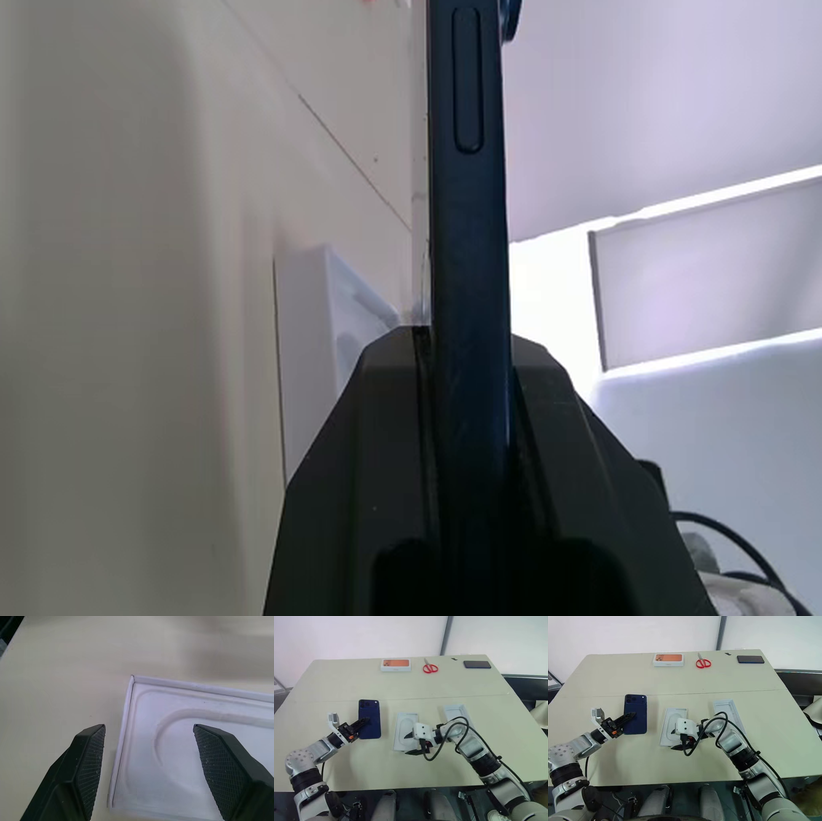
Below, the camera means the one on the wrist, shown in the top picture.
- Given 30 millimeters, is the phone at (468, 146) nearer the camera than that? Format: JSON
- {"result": false}
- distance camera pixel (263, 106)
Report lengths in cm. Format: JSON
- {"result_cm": 27.0}
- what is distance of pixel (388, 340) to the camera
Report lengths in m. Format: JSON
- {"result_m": 0.087}
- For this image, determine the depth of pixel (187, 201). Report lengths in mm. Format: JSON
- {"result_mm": 194}
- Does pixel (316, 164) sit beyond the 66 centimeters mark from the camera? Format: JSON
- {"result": false}
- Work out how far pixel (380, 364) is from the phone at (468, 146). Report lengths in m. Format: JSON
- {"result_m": 0.029}
